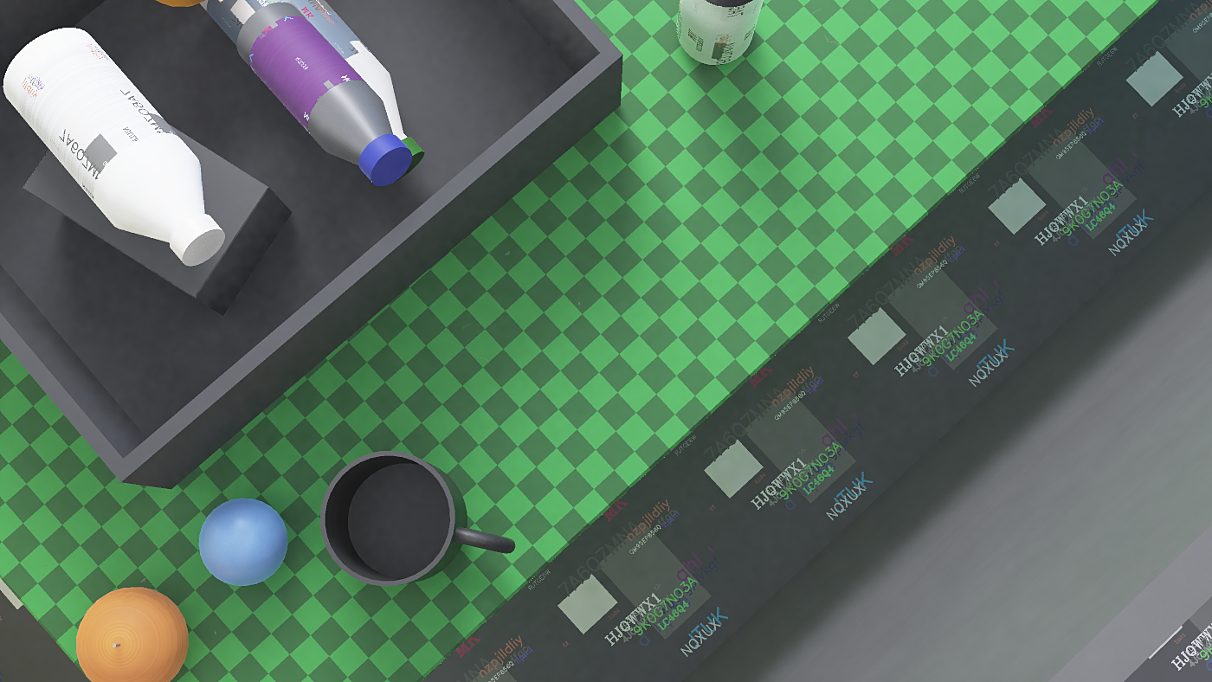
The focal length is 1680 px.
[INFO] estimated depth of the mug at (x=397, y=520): 111.8 cm.
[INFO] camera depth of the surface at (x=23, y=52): 101.2 cm.
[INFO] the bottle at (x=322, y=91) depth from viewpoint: 101.8 cm.
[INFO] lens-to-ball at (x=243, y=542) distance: 106.4 cm.
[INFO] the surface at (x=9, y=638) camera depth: 173.0 cm.
